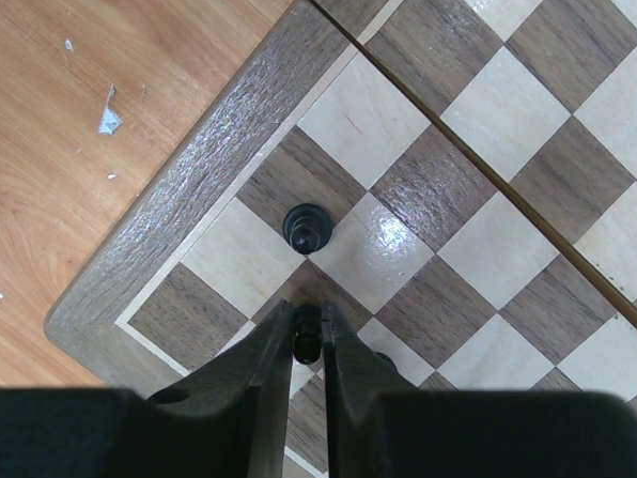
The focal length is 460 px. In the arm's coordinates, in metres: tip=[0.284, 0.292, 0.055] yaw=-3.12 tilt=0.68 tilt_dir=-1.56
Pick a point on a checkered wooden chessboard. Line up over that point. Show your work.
Checkered wooden chessboard: at (624, 132)
Going straight down, the gripper lands at: (308, 304)
Gap right in the image ≈ 0.099 m
Gap up in the image ≈ 0.058 m
Image right, in the arm's axes = (cos(yaw), sin(yaw)) = (cos(-3.12), sin(-3.12)) = (-1.000, -0.022)
Image up, in the arm's axes = (-sin(yaw), cos(yaw)) = (0.022, -1.000)
Move = gap right × image right + gap up × image up = 0.099 × (-1.000, -0.022) + 0.058 × (0.022, -1.000) = (-0.098, -0.060) m
Goal = tip + move = (0.284, 0.292) + (-0.098, -0.060) = (0.186, 0.232) m
Distance to move = √((-0.098)² + (-0.060)²) = 0.115 m
Already lined up (within 0.02 m)? 0.115 ≥ 0.02, so no
